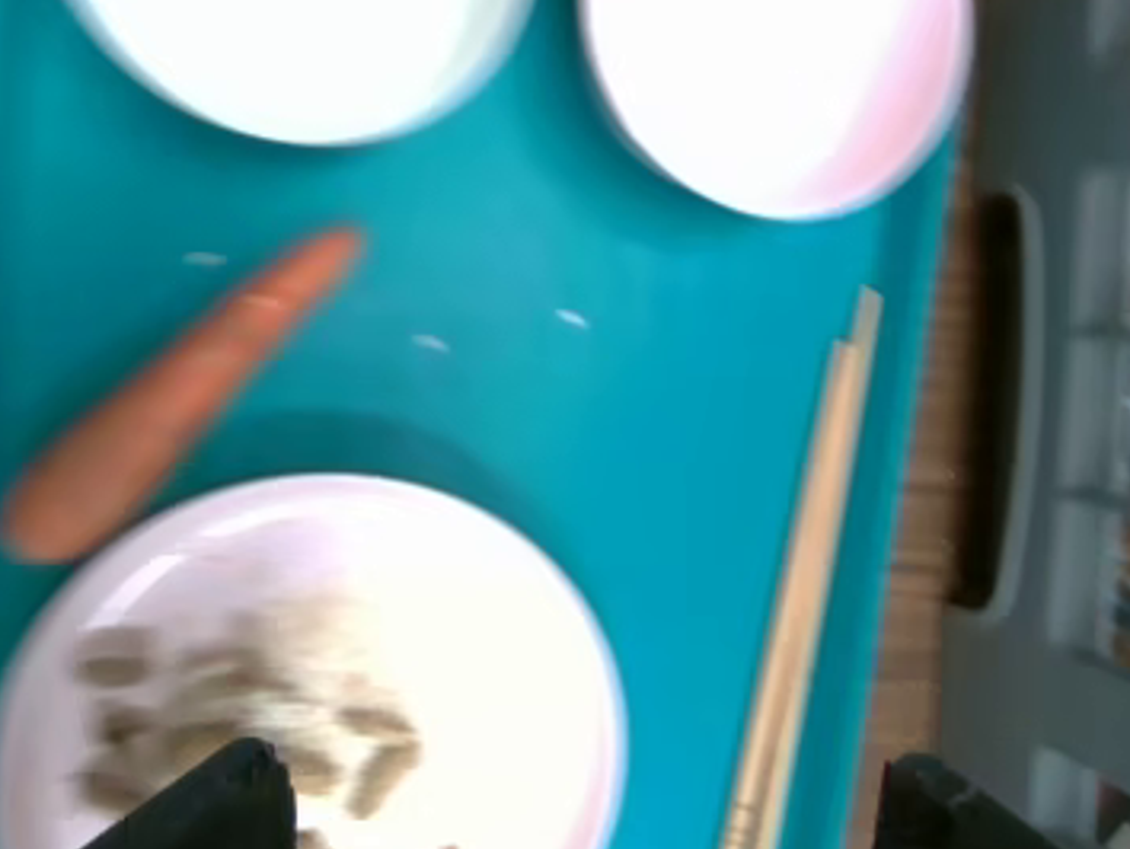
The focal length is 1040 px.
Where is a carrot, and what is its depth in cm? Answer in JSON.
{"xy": [113, 458], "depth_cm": 28.2}
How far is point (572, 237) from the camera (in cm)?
33.5
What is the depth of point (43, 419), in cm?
30.0
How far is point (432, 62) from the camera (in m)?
0.286
